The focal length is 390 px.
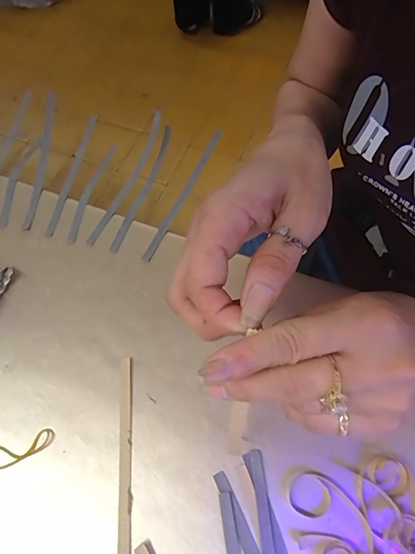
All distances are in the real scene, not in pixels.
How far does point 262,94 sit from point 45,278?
1484 mm

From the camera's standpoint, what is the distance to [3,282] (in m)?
0.367

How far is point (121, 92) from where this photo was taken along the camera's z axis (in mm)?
1533

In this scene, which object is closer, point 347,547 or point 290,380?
point 290,380

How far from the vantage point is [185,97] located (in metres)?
1.539

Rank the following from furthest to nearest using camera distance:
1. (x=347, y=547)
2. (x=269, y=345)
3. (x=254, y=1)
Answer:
(x=254, y=1) > (x=347, y=547) > (x=269, y=345)

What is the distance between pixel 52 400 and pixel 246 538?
18.4cm

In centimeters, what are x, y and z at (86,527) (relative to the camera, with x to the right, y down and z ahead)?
(-8.8, 18.2, 28.0)

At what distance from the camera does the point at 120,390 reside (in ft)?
1.068

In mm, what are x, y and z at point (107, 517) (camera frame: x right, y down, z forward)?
(-73, 175, 283)

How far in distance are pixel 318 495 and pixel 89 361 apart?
0.210m

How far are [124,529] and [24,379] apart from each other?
5.72 inches

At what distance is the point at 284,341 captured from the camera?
171 millimetres

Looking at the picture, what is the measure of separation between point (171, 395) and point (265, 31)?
5.702ft

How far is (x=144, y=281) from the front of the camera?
368mm

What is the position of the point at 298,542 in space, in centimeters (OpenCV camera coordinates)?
(6.3, 18.3, 26.6)

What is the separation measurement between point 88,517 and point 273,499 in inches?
5.36

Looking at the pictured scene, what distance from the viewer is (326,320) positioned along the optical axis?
0.171m

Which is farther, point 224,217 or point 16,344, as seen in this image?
point 16,344

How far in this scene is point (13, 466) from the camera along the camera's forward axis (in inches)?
11.78

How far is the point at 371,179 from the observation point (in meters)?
0.279

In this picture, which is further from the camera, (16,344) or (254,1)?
(254,1)

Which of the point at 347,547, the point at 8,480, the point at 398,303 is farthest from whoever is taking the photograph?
the point at 8,480
